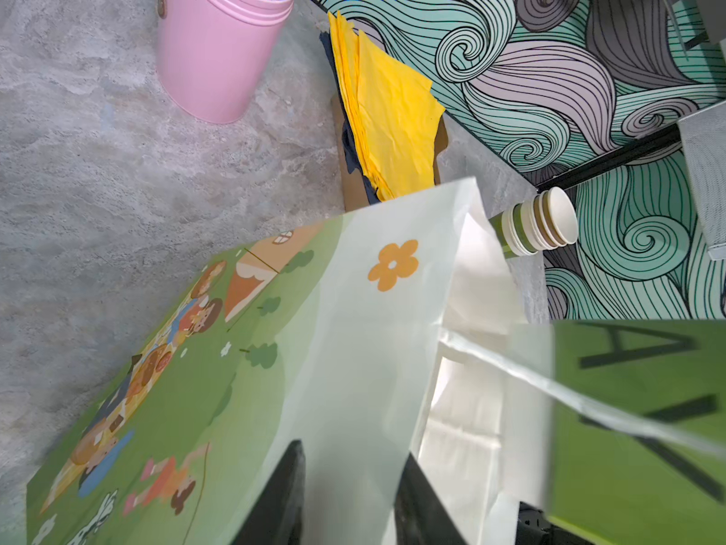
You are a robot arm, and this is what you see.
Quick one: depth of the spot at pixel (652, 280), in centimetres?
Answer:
approx. 70.1 cm
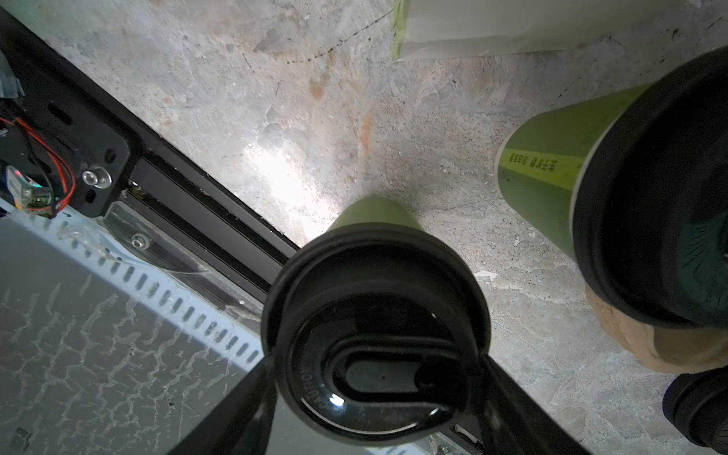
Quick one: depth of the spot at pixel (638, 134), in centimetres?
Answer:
approx. 7.5 cm
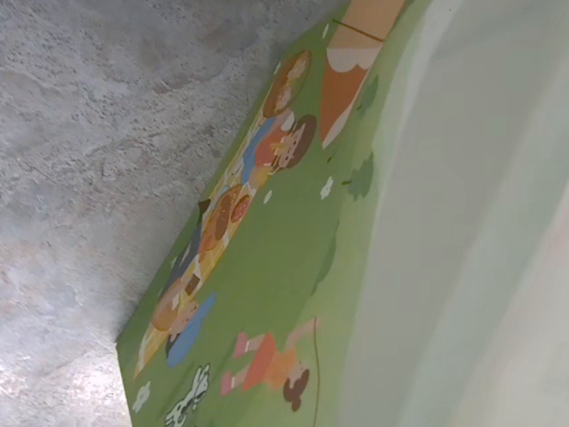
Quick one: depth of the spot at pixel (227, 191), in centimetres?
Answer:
approx. 24.1 cm
